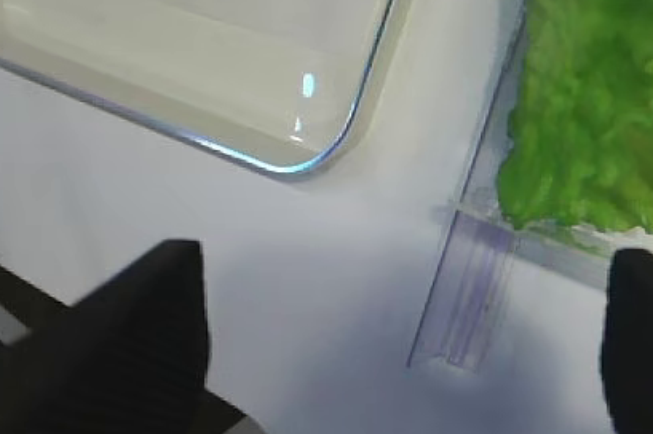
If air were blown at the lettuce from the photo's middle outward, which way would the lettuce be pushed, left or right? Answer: Right.
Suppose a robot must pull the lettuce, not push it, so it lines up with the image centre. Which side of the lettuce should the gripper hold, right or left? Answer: Left.
